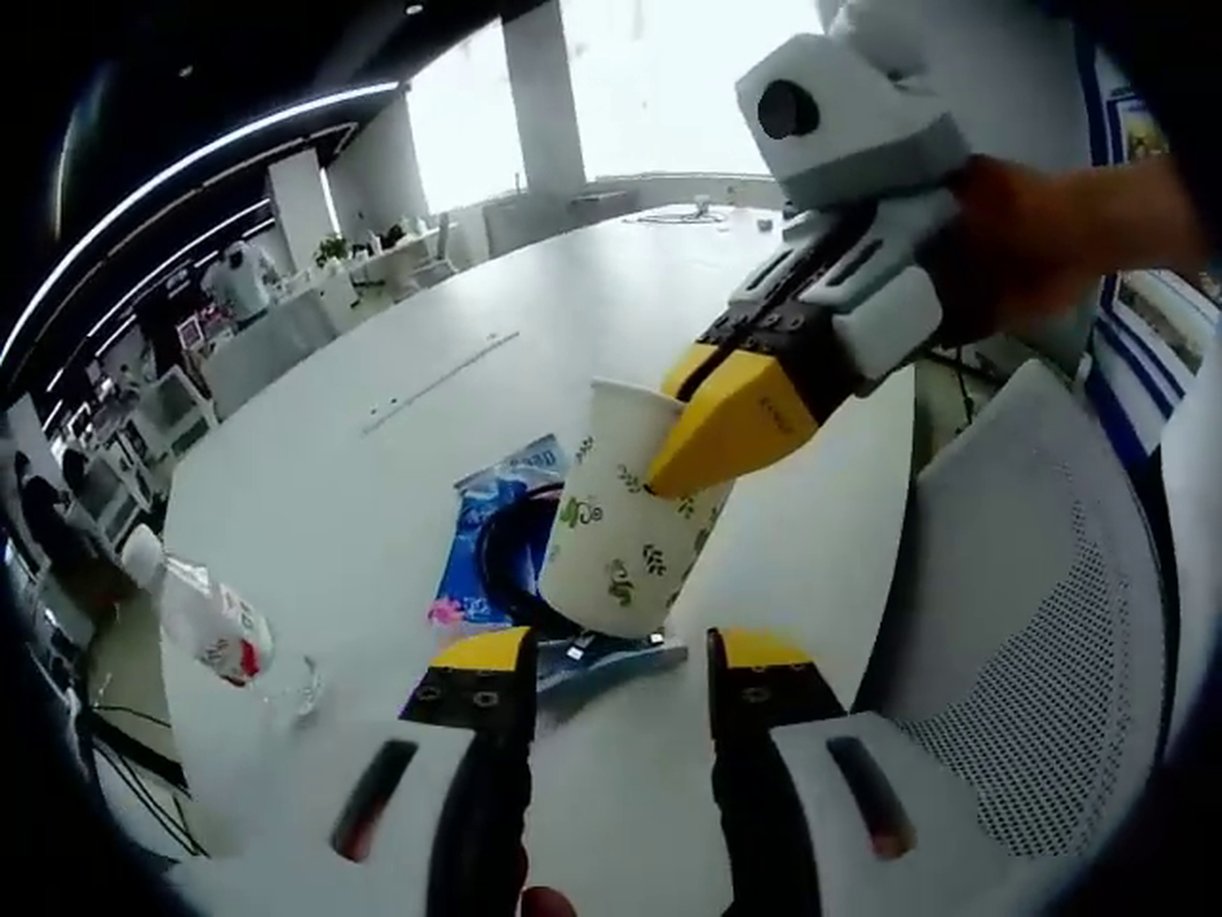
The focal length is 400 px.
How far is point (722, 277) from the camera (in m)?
0.722
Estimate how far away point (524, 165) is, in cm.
262.1
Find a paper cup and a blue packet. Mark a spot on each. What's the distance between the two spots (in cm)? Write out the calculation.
Paper cup: at (625, 545), depth: about 12.0 cm
Blue packet: at (461, 606), depth: about 22.6 cm
Offset across the image: about 12.2 cm
Depth offset = 22.6 - 12.0 = 10.6 cm
Straight-line distance = sqrt(offset across the image^2 + depth offset^2) = sqrt(12.2^2 + 10.6^2) = 16.2 cm
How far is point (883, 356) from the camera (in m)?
0.083
